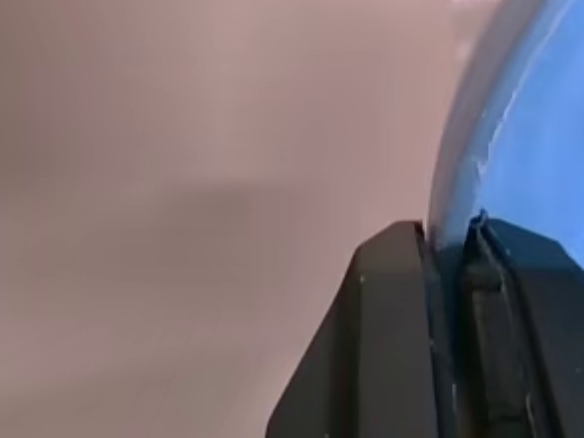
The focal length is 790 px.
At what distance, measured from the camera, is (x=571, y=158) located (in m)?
0.117

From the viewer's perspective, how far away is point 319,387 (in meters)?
0.069

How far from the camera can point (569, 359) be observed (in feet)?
0.219

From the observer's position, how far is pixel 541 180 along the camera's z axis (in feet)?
0.377

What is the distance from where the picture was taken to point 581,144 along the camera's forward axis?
0.117m

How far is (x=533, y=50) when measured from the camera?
76 millimetres

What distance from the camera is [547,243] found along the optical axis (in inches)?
3.27

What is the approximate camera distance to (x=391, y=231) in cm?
8.6

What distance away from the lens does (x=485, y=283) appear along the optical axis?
0.077 metres
